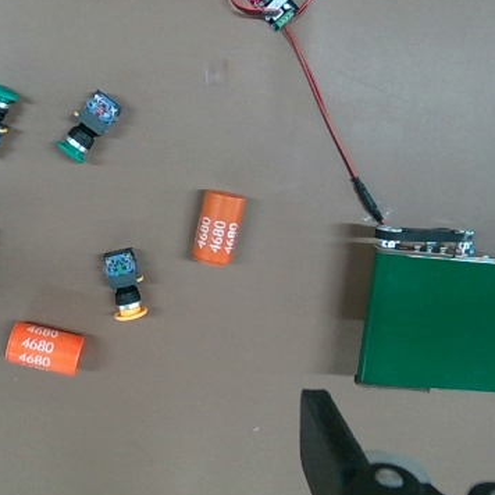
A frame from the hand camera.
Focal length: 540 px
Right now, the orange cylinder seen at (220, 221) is 43.2 cm from the gripper tips.
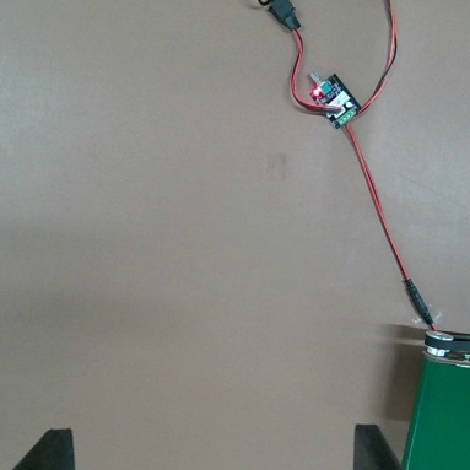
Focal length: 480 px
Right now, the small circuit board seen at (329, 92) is 43.8 cm from the gripper tips.
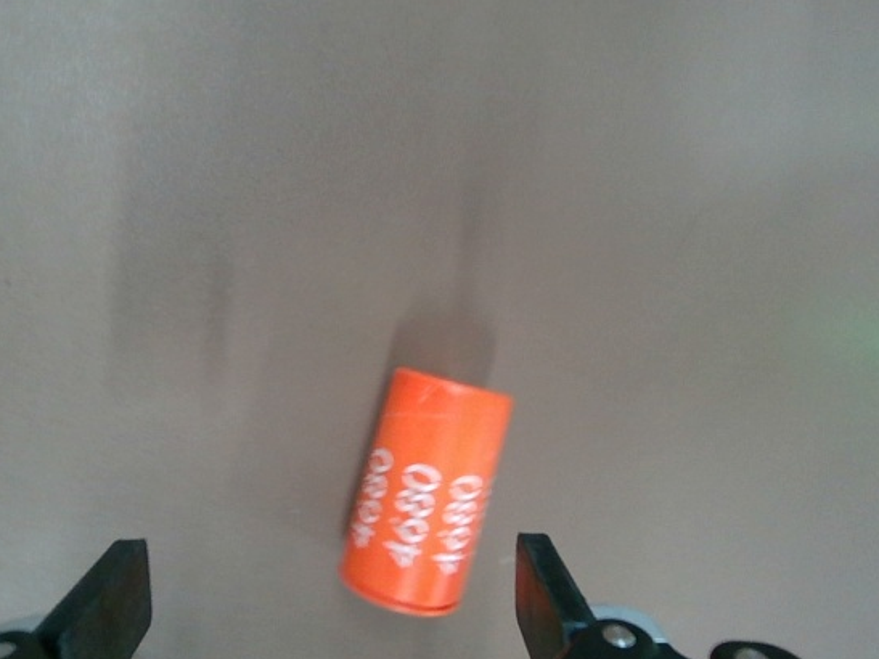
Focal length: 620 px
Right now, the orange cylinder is 5.5 cm from the gripper tips.
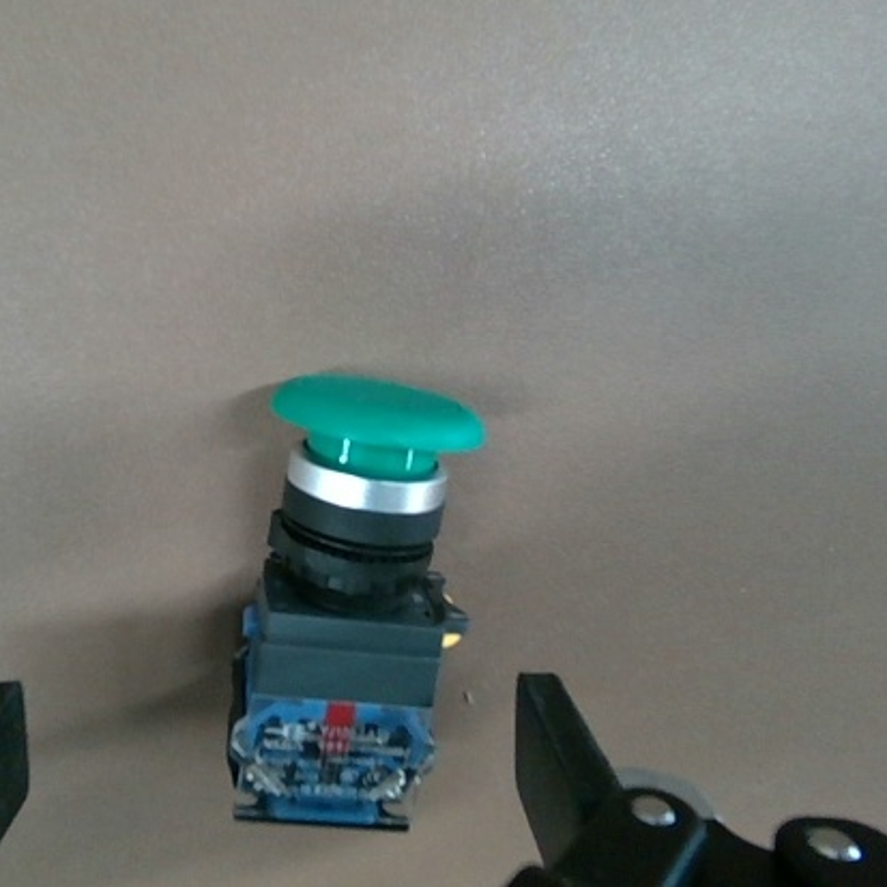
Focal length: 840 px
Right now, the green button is 6.2 cm from the gripper tips.
